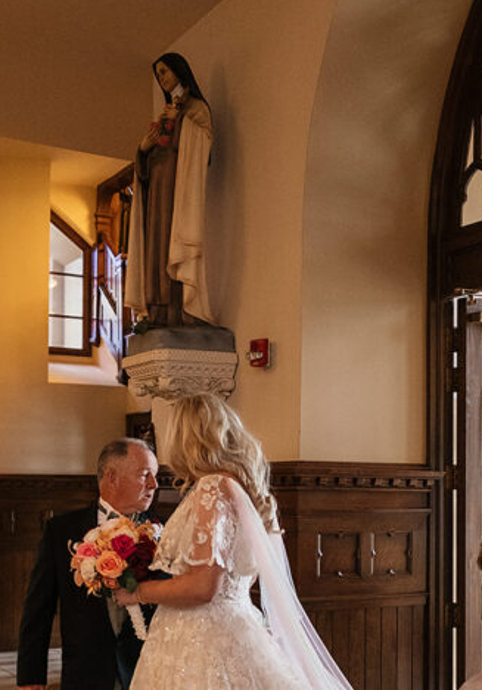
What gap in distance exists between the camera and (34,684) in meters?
3.95

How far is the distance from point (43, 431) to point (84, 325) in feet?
5.10

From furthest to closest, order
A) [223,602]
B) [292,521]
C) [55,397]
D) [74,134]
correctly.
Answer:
[55,397]
[74,134]
[292,521]
[223,602]

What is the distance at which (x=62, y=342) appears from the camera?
1219cm

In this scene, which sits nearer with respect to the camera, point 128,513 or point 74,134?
point 128,513

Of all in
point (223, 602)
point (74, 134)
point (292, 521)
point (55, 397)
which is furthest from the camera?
point (55, 397)

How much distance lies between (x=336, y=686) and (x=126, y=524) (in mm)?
862

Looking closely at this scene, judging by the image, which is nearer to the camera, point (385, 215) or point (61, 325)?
point (385, 215)

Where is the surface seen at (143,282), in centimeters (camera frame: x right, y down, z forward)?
(-53, -34, 619)

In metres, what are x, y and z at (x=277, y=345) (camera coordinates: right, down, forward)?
(0.18, 0.01, 5.56)

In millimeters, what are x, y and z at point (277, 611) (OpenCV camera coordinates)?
(118, 854, 3515)

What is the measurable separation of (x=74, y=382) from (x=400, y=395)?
20.7 ft

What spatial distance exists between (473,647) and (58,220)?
7.82 meters

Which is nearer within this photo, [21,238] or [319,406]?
[319,406]

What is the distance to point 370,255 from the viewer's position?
555cm

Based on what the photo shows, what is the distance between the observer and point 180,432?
347 cm

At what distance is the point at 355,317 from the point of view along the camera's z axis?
5502 millimetres

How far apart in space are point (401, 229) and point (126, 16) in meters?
2.07

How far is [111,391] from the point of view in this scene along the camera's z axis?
1153 centimetres

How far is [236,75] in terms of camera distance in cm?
613

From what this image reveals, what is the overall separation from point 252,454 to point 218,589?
432mm

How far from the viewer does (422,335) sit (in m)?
5.66

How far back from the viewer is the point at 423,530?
18.2 ft
